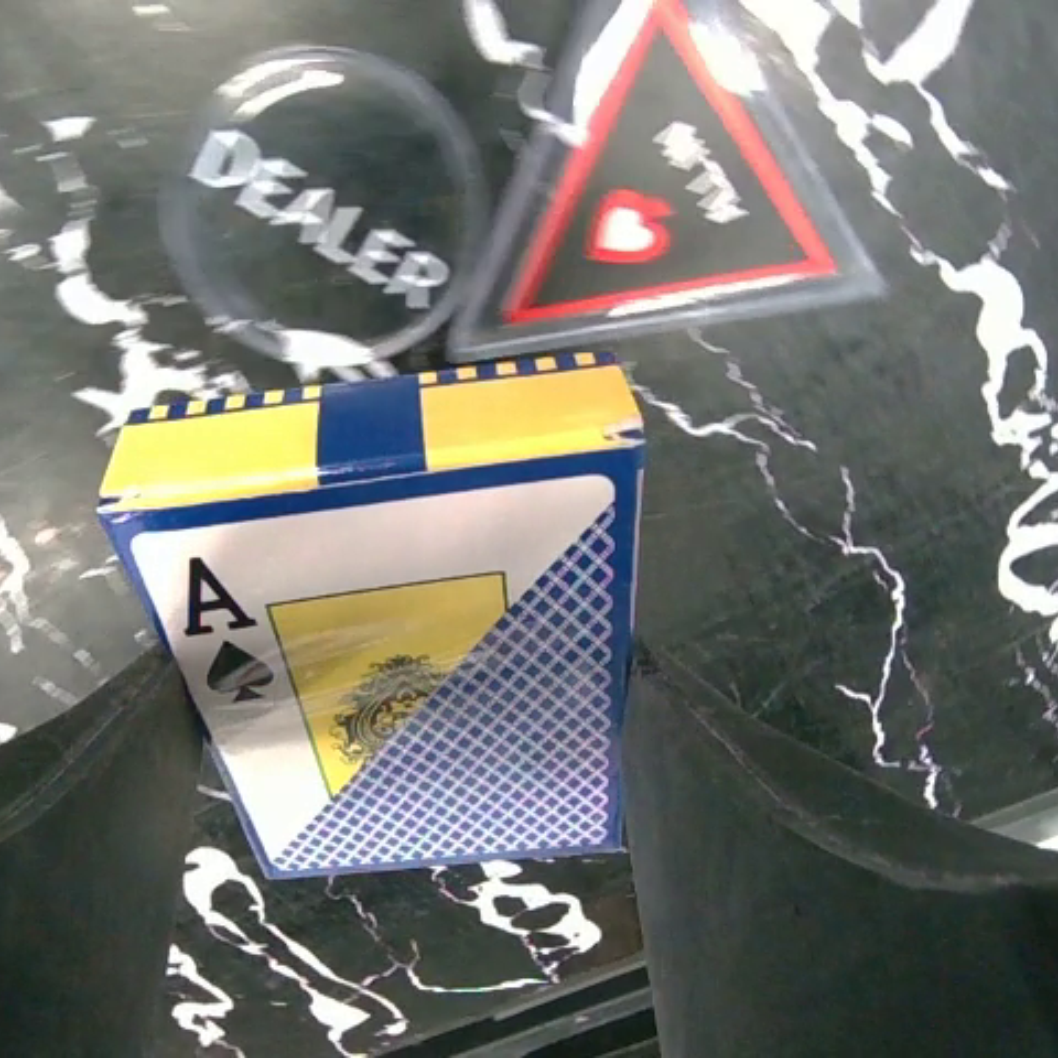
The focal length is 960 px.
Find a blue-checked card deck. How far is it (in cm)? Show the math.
Pixel: (373, 530)
Edges: (173, 653), (630, 596)
Size in pixels = √((630 - 173)² + (653 - 596)²) = 461 px
Real size ≈ 6.0 cm
Distance = focal length · real size / size in pixels = 960 · 6.0 / 461 = 12.5 cm
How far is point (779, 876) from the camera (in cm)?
8.0
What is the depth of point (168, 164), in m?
0.15
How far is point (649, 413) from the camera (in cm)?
17.8
